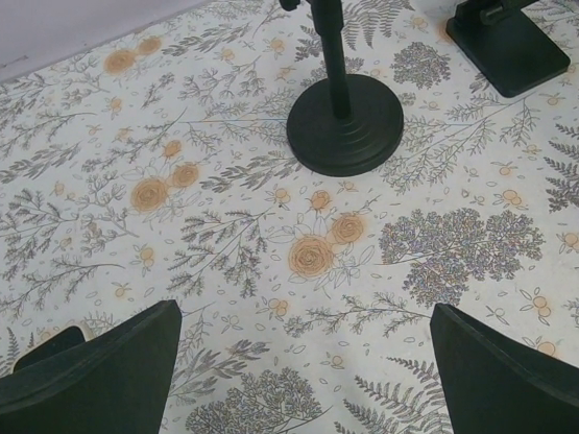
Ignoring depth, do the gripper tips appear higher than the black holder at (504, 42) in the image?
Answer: no
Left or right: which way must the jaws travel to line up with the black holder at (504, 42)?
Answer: right
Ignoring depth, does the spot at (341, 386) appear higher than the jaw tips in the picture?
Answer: no
